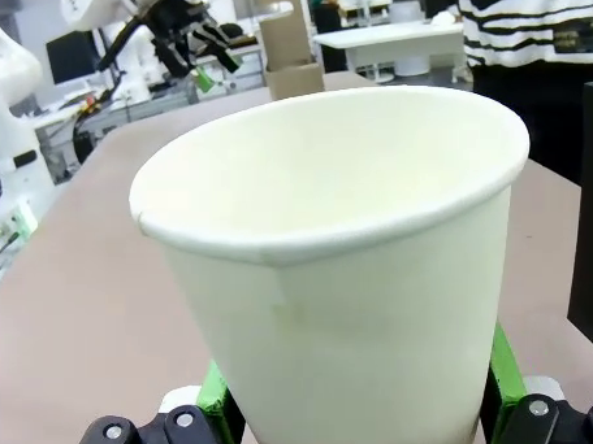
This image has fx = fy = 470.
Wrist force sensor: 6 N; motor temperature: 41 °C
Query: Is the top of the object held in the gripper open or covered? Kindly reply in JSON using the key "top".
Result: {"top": "open"}
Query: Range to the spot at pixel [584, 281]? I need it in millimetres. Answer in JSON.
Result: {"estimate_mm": 224}
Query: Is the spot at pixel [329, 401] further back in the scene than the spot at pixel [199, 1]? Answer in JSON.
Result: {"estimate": false}
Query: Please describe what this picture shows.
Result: A gripper with green-lined fingers holds a large white paper cup above a brownish table, with a robot arm, a person and a cluttered workspace in the background.
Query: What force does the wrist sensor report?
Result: The wrist sensor reports a force of 6 N.
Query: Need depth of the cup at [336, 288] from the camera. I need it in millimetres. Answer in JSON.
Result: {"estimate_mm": 67}
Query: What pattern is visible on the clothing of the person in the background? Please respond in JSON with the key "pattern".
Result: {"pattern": "black and white stripes"}
